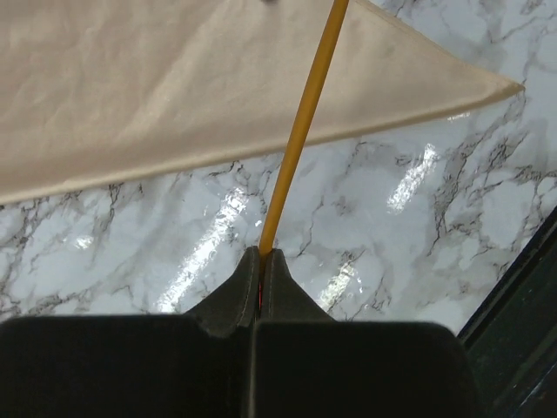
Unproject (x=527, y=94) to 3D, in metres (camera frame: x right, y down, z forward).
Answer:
(0.198, -0.095, 0.270)

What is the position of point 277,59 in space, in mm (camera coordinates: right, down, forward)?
(-3, -123, 273)

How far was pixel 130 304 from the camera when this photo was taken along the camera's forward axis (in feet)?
0.947

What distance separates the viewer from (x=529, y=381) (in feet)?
0.923

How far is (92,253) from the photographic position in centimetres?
28.7

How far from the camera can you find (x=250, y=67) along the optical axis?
10.78 inches

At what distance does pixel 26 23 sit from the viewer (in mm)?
276

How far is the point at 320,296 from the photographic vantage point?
28.4 centimetres

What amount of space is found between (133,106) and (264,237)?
20.2 cm

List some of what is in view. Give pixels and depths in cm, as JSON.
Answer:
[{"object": "napkin", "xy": [157, 87], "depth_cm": 27.7}, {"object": "thin orange fork", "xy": [298, 144], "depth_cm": 13.5}]

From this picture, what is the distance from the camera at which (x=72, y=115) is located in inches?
11.02

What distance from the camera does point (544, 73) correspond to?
0.269 meters

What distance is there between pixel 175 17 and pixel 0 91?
0.158 meters

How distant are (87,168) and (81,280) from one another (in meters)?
0.096

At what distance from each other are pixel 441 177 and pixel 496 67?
0.097 metres
